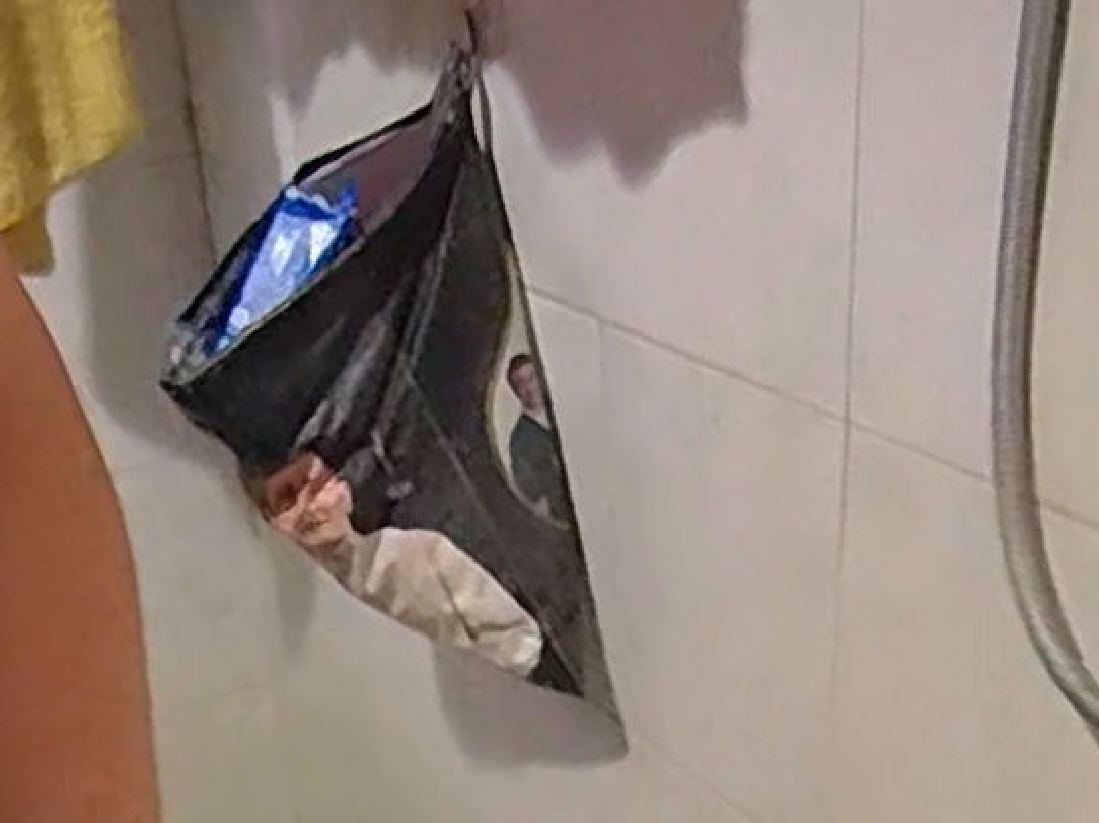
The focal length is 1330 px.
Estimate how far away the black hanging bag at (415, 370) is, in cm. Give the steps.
Opposite edges: (470, 12), (619, 723)
Physical size ≈ 47.1 cm
Size in pixels = √((619 − 470)² + (723 − 12)²) = 726 px
Distance from the camera = focal length × physical size ÷ size in pixels = 1330 × 47.1 ÷ 726 = 86.3 cm
